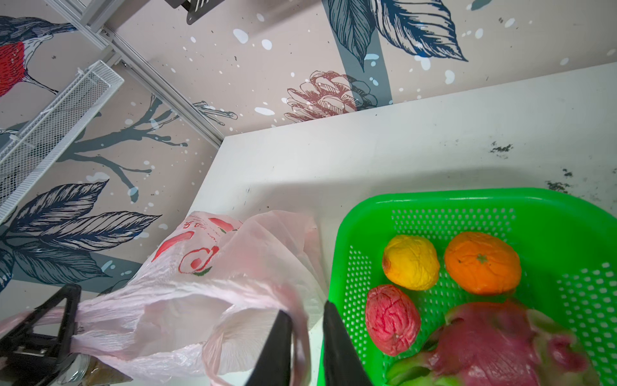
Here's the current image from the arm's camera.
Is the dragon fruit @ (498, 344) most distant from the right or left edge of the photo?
left
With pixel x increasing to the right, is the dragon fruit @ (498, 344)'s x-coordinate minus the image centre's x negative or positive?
positive
